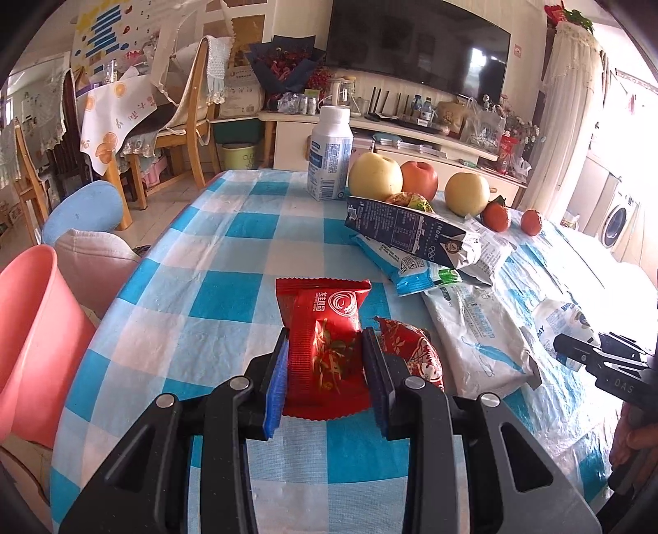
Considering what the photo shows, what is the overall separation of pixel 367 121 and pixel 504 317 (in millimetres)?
1336

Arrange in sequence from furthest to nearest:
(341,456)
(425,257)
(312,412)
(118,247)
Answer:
(118,247) → (425,257) → (341,456) → (312,412)

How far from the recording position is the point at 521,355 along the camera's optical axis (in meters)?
0.151

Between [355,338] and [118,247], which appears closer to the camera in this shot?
[355,338]

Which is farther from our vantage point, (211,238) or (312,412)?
(211,238)

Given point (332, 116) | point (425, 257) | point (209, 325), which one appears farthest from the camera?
point (332, 116)

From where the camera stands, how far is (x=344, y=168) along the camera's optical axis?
33.0 cm

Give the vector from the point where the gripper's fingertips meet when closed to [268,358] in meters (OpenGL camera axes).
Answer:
(-0.024, 0.001, 0.039)

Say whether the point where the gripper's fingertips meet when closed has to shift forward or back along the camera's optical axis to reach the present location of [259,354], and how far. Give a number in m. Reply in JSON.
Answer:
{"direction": "forward", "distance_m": 0.034}

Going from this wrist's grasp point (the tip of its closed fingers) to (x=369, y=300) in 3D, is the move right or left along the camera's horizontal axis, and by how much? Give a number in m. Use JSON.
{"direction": "right", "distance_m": 0.033}

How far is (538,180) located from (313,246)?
186.4 centimetres

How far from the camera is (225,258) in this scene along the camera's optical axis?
23.6 centimetres

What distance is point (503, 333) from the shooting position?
0.176 metres

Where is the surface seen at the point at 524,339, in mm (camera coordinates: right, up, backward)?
(164, -58, -163)

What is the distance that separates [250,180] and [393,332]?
0.342 m

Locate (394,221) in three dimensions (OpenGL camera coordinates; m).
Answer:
(0.057, 0.045, -0.218)

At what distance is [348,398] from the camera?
0.097 meters

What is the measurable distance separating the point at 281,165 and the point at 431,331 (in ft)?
4.351

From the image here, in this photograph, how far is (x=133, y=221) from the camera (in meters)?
1.054

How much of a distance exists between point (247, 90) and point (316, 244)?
4.557 ft

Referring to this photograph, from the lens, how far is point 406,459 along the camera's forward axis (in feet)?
0.385

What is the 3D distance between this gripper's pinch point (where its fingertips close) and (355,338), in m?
0.023

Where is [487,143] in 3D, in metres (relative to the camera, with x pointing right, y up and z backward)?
(0.977, 0.803, -1.211)

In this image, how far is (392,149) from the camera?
124.8cm

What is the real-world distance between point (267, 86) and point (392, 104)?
0.788 m

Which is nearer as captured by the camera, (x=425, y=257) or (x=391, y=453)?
(x=391, y=453)

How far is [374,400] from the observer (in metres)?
0.079
